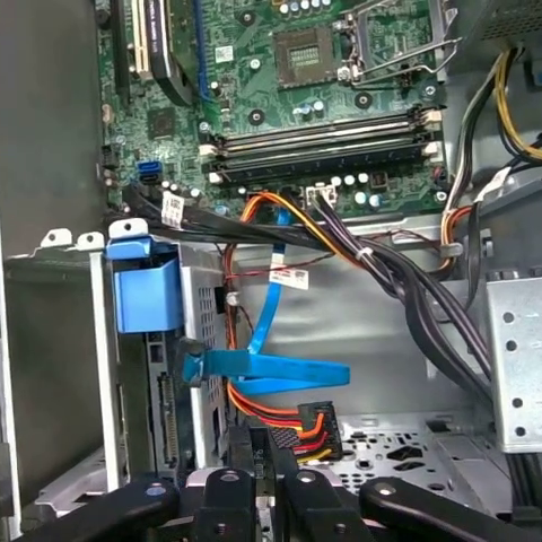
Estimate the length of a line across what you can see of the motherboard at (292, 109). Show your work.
Actual span ≈ 24.1 cm
Opposite edges: (102, 109), (440, 109)
Span in the image = 440 − 102 = 338 px
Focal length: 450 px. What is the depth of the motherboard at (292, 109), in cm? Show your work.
Distance from the camera = focal length × actual span ÷ span in the image = 450 × 24.1 ÷ 338 = 32.1 cm
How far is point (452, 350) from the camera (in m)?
0.197
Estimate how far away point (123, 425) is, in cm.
19.4
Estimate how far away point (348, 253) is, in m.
0.255
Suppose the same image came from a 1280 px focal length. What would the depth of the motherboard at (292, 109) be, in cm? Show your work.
Distance from the camera = focal length × actual span ÷ span in the image = 1280 × 24.1 ÷ 338 = 91.3 cm
